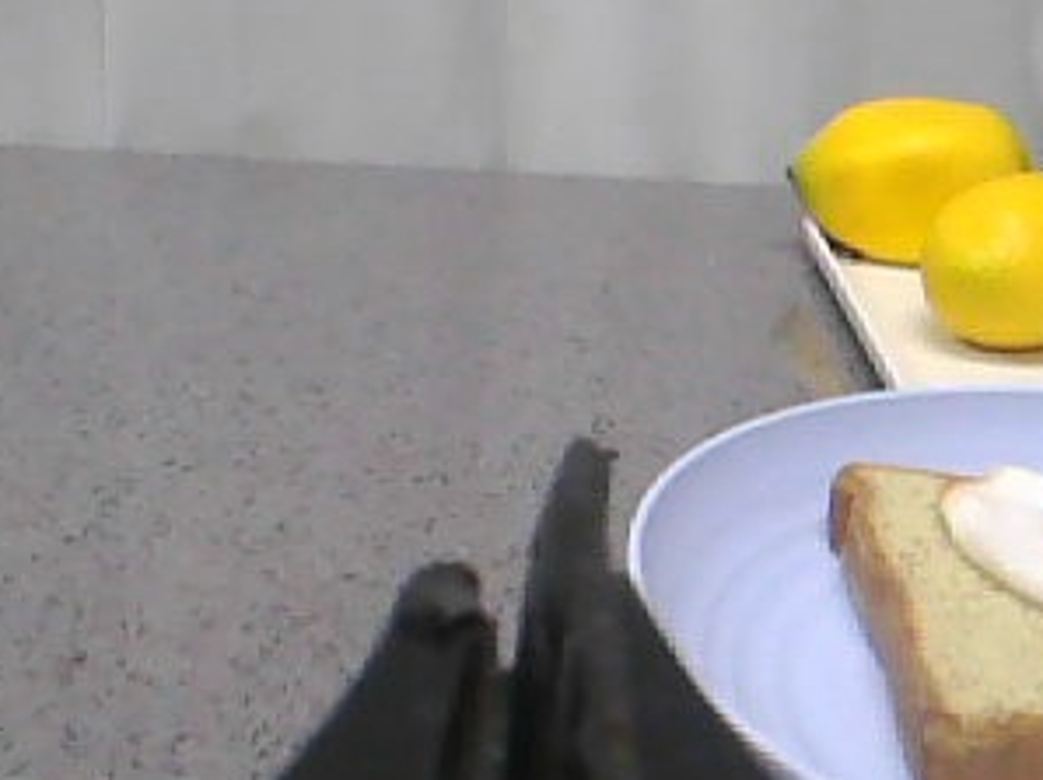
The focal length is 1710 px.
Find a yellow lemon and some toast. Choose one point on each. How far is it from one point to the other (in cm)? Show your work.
Yellow lemon: pixel (873, 176), depth: about 64.0 cm
Toast: pixel (1037, 718), depth: about 29.7 cm
Gap in the image plane: about 12.4 cm
Depth gap = 64.0 - 29.7 = 34.3 cm
Straight-line distance = sqrt(gap in the image plane^2 + depth gap^2) = sqrt(12.4^2 + 34.3^2) = 36.5 cm
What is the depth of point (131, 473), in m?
0.44
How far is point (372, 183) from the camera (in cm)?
76.6
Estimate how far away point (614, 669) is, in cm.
10.2
